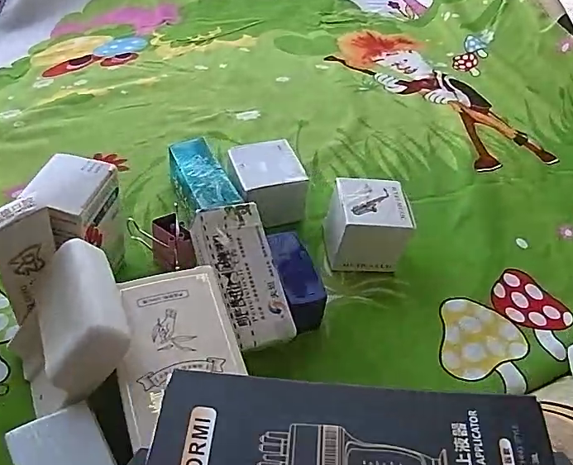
Q1. Can you tell how far the point at (392, 463) is from the camera in metres?
A1. Estimated at 0.085 m.

Q2. Tell me the distance between the camera and the point at (497, 130). Answer in metres.
A2. Approximately 0.456 m.

Q3. Check which of the point at (102, 300) and the point at (484, 113) is farther from the camera.
A3. The point at (484, 113) lies farther out.

Q4. Please tell me the depth of the point at (474, 48) as seen from the camera. Answer in metres.
A4. Roughly 0.544 m from the viewpoint.

Q5. Let me know the depth of the point at (303, 83). Answer in metres.
A5. I'd estimate 0.459 m.

Q6. Depth to the point at (551, 145), please. Answer in metres.
A6. I'd estimate 0.459 m.

